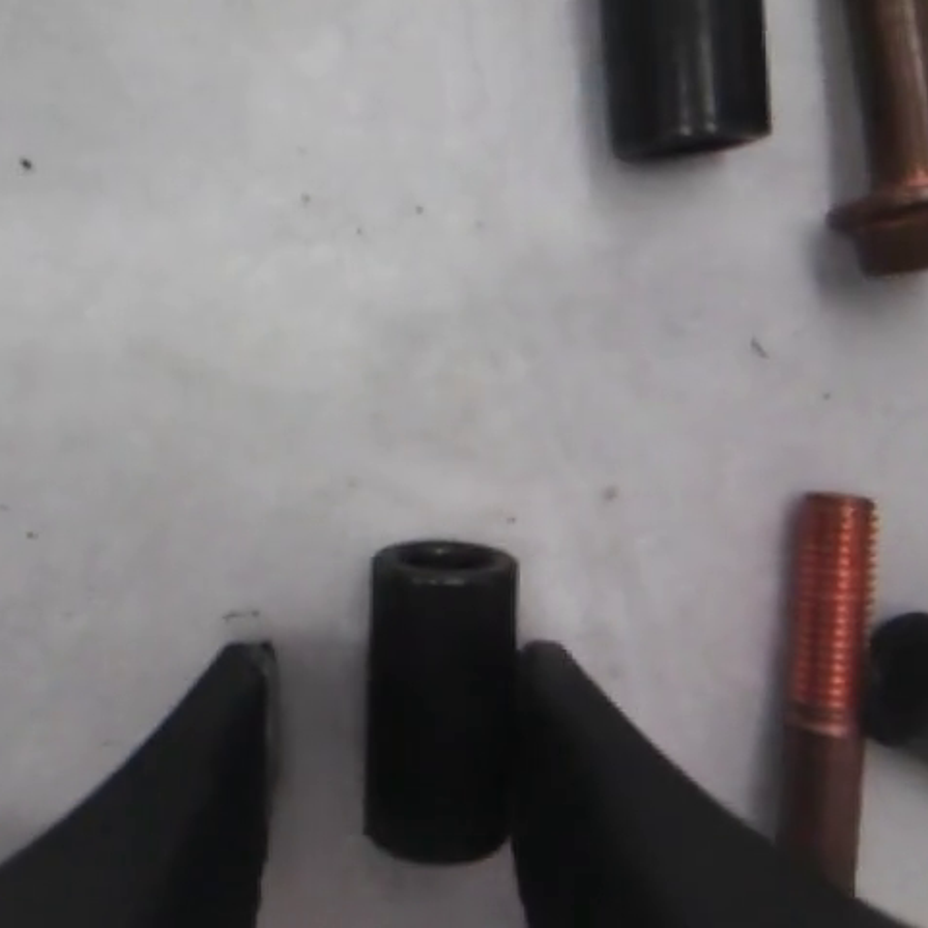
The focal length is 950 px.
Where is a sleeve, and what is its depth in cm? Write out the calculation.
Location: (437, 776)
Endpoints: (436, 863), (445, 542)
Apparent size = √((445 - 436)² + (863 - 542)²) = 321 px
Real size ≈ 3.7 cm
Distance = focal length × real size / apparent size = 950 × 3.7 / 321 = 11.0 cm
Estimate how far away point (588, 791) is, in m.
0.08
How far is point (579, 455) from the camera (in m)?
0.13
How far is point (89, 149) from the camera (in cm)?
11.4
